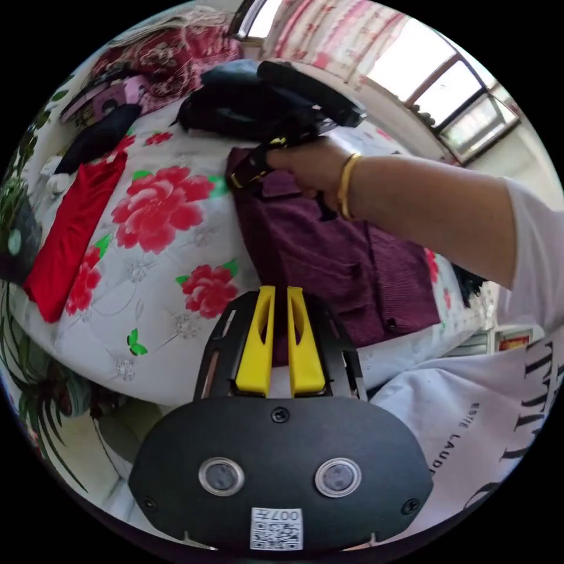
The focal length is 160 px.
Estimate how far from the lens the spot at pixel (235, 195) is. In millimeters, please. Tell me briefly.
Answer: The spot at pixel (235, 195) lies at roughly 256 mm from the camera.
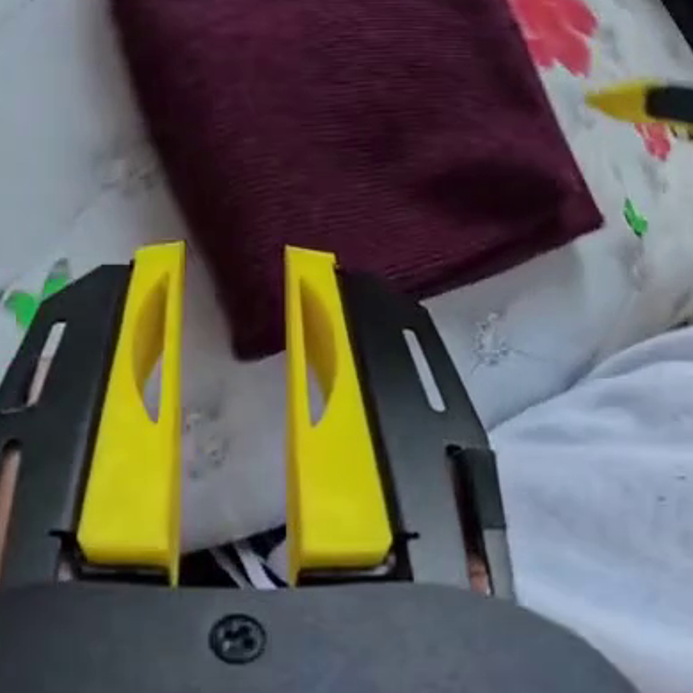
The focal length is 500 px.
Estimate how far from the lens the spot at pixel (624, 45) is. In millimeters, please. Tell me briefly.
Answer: The spot at pixel (624, 45) lies at roughly 357 mm from the camera.
